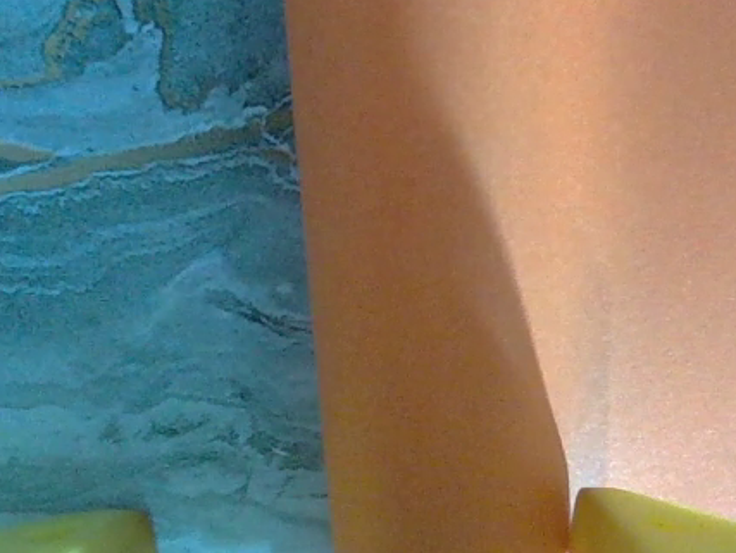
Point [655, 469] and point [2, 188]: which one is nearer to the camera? Point [2, 188].
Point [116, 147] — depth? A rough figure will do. 73 millimetres.
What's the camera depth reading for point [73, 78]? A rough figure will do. 70 millimetres.
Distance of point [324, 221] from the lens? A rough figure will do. 77 millimetres.
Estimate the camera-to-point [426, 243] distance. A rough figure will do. 77 millimetres.
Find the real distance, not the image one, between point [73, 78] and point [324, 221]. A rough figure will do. 31 millimetres.
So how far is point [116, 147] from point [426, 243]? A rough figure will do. 36 millimetres.
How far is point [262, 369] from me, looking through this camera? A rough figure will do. 84 millimetres.
